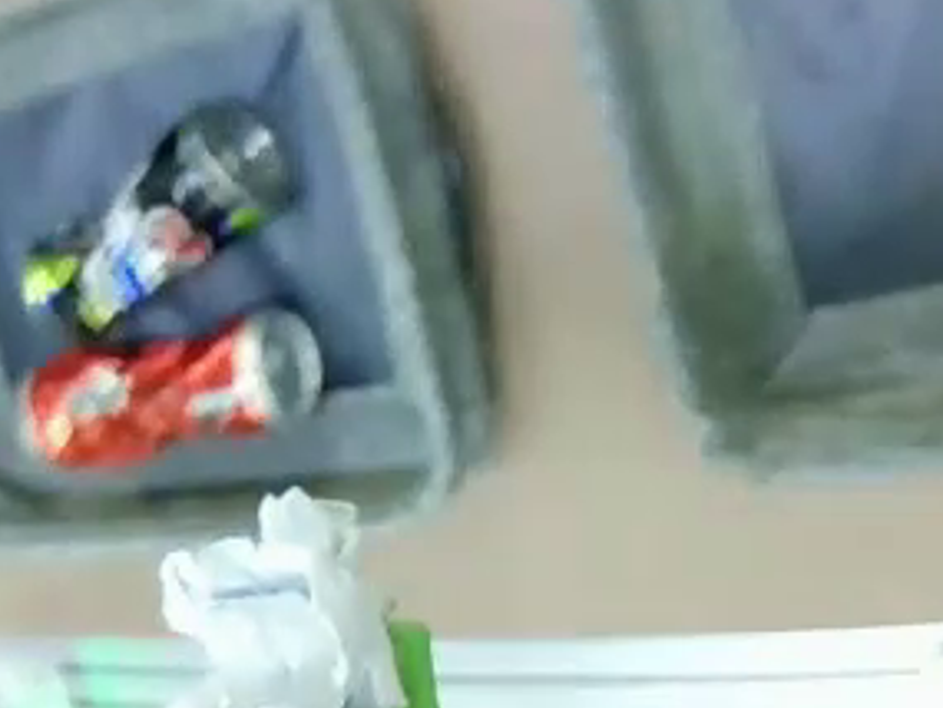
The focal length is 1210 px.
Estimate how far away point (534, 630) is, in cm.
50.8
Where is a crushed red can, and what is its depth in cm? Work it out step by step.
Pixel: (100, 408)
Edge pixels: (25, 424), (320, 362)
Span in the image = √((320 − 25)² + (424 − 362)²) = 301 px
Real span ≈ 13.1 cm
Depth = focal length × real span / span in the image = 1210 × 13.1 / 301 = 52.7 cm
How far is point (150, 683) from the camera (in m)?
0.818
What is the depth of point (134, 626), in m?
0.607
